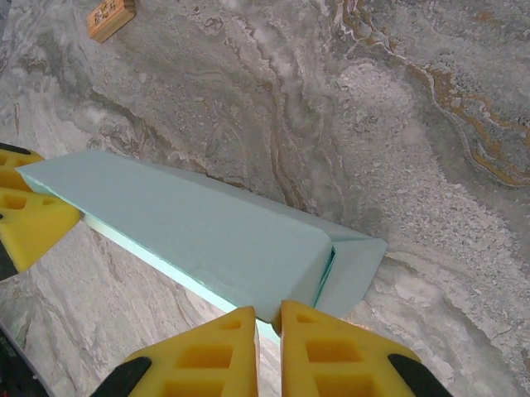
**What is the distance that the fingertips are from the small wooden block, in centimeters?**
37.2

